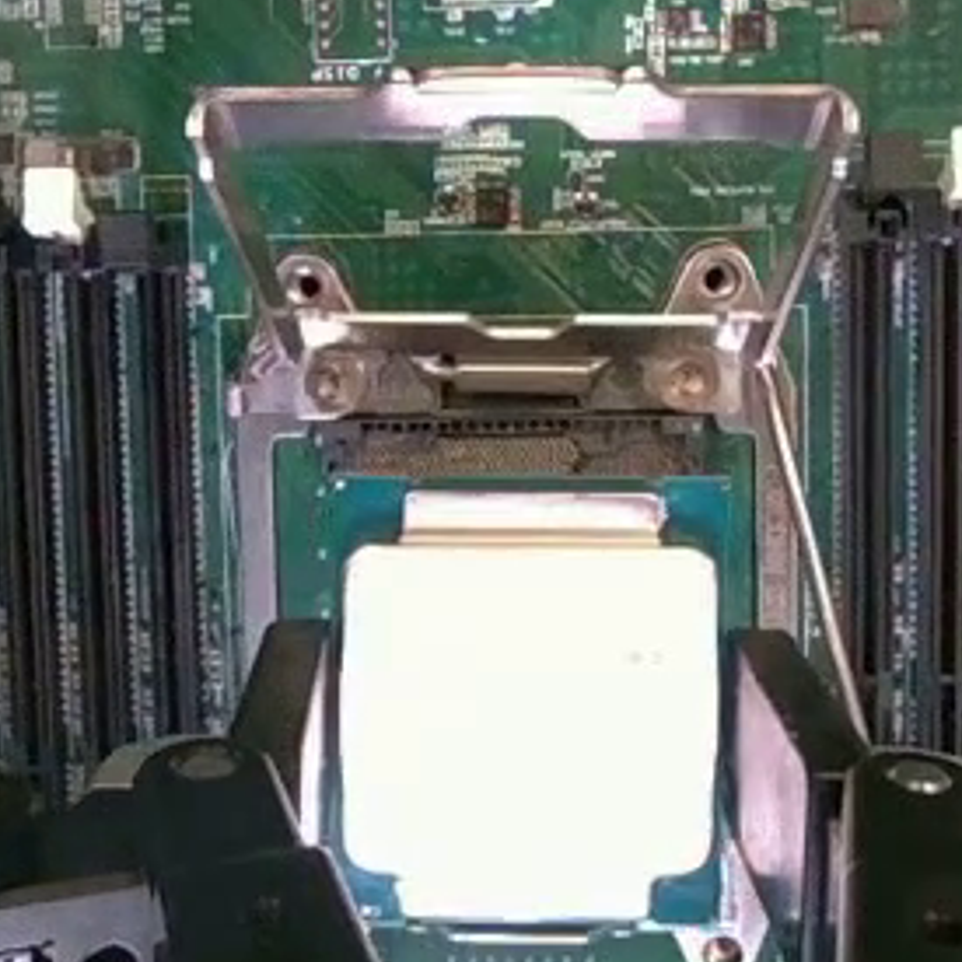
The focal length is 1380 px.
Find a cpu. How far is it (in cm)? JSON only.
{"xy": [522, 722], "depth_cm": 14.2}
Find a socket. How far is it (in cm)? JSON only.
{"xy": [351, 379], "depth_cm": 18.5}
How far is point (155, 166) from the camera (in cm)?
19.3
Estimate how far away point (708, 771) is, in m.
0.141
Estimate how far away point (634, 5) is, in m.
0.186
